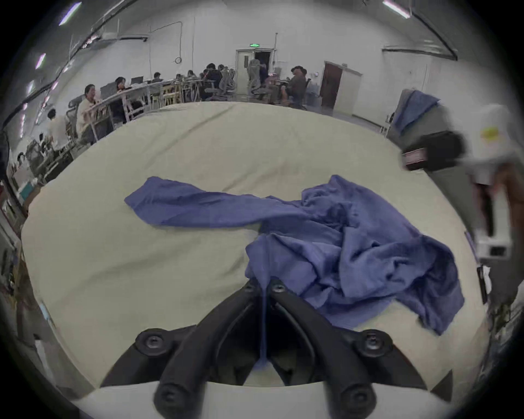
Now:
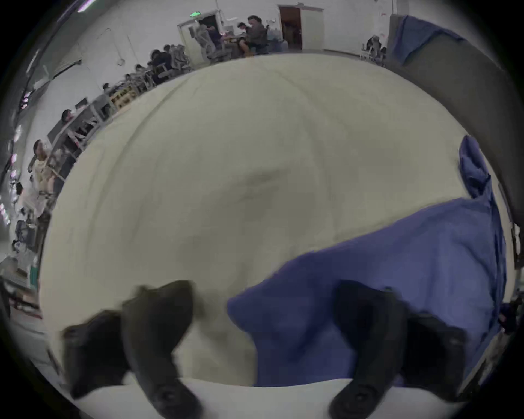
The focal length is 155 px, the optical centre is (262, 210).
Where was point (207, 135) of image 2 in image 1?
[244, 143]
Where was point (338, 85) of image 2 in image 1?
[329, 141]
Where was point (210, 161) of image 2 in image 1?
[243, 152]
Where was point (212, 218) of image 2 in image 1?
[238, 169]
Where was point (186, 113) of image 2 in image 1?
[233, 129]
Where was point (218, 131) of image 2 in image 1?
[250, 143]
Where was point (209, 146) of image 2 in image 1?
[244, 147]
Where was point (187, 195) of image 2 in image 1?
[228, 160]
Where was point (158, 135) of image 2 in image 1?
[213, 133]
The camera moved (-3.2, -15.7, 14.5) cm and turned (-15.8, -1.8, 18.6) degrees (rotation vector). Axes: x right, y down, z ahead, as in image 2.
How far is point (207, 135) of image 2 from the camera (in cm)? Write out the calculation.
In image 1: (244, 143)
Lens distortion: too large to triangulate
Depth ≈ 20.5 cm
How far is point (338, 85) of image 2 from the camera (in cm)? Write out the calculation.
In image 1: (329, 141)
Lens distortion: too large to triangulate
Depth ≈ 27.0 cm
